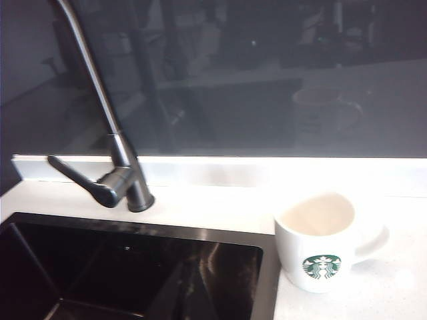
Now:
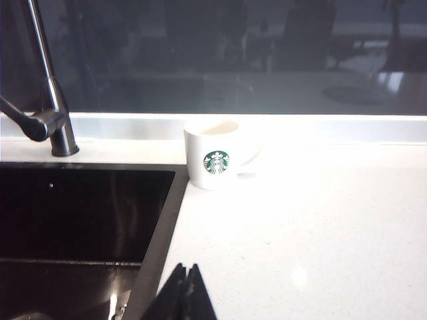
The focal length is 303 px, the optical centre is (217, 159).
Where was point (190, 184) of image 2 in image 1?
[284, 277]
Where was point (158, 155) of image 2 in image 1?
[241, 213]
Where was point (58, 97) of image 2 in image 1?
[127, 150]
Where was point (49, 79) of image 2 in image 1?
[116, 135]
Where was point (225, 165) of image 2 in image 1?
[335, 269]
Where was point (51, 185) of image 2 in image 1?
[127, 248]
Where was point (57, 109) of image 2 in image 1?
[128, 163]
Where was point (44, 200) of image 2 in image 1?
[122, 260]
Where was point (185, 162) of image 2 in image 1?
[275, 230]
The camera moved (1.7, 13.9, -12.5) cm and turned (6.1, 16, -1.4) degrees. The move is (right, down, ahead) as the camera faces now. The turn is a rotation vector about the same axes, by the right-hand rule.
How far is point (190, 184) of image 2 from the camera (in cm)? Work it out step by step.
In image 1: (284, 277)
Lens distortion: small
Without the rotation = (284, 277) rotated by (-6.1, -16, 1.4) degrees = (196, 314)
Disparity in y = 314 - 184 = 130 px
Pixels from centre = 314 - 159 = 155 px
Depth = (focal length * move down - pixels from centre * move ahead) / disparity = (303 * 13.9 - 155 * (-12.5)) / 130 = (4211.7 - (-1937.5)) / 130 = 6149.2 / 130 = 47.3 cm
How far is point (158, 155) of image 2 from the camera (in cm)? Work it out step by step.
In image 1: (241, 213)
Lens distortion: small
Without the rotation = (241, 213) rotated by (-6.1, -16, 1.4) degrees = (153, 248)
Disparity in y = 248 - 155 = 93 px
Pixels from centre = 248 - 159 = 89 px
Depth = (focal length * move down - pixels from centre * move ahead) / disparity = (303 * 13.9 - 89 * (-12.5)) / 93 = (4211.7 - (-1112.5)) / 93 = 5324.2 / 93 = 57.2 cm
